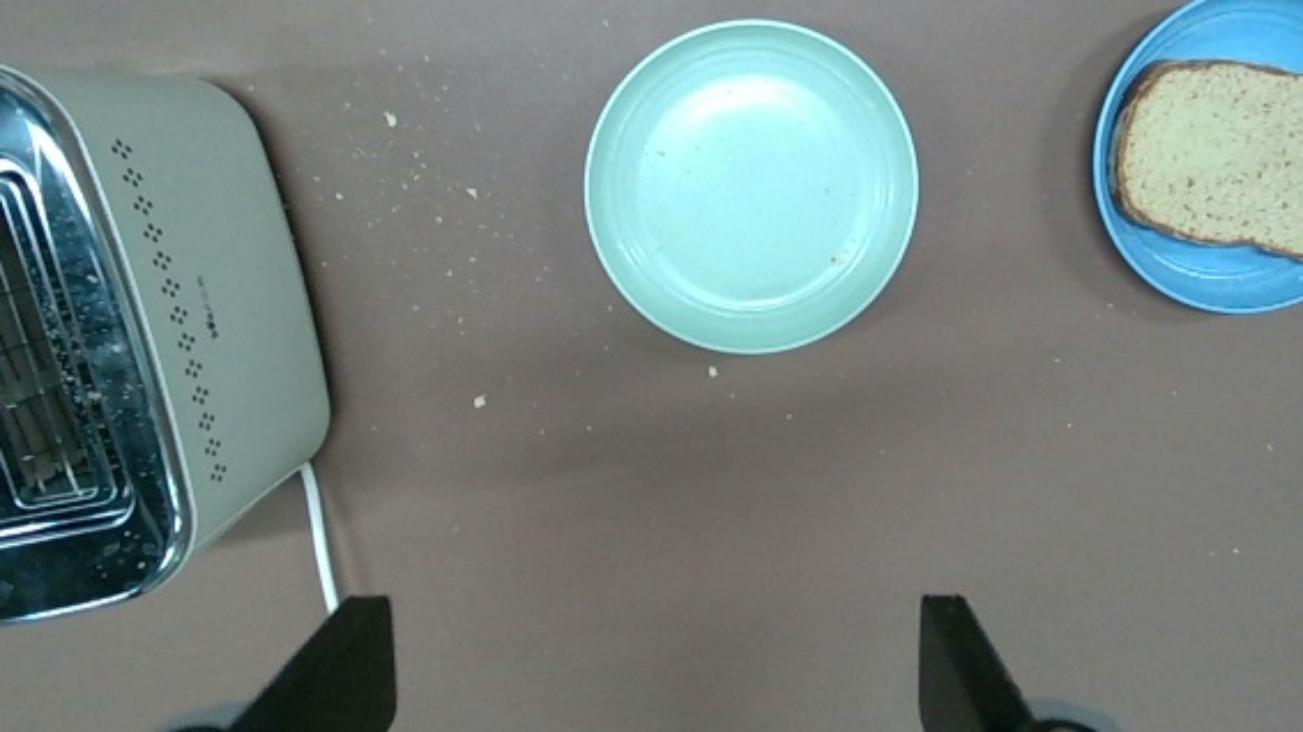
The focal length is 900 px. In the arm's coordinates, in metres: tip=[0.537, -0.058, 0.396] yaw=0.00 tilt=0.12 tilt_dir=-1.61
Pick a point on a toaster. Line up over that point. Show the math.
Toaster: pixel (148, 376)
Where the gripper would land: (702, 247)
Offset right in the picture ≈ -0.240 m
Offset up in the picture ≈ -0.022 m
Picture right, in the arm's axes = (cos(yaw), sin(yaw)) = (cos(0.00), sin(0.00)) = (1.000, 0.000)
Picture up, in the arm's axes = (-sin(yaw), cos(yaw)) = (0.000, 1.000)
Move = offset right * picture right + offset up * picture up = -0.240 * (1.000, 0.000) + (-0.022) * (0.000, 1.000) = (-0.240, -0.022) m
New position = tip + move = (0.537, -0.058) + (-0.240, -0.022) = (0.297, -0.080) m
Length of the move = sqrt((-0.240)^2 + (-0.022)^2) = 0.241 m
Lined up already (within 0.02 m)? 0.241 >= 0.02, so no
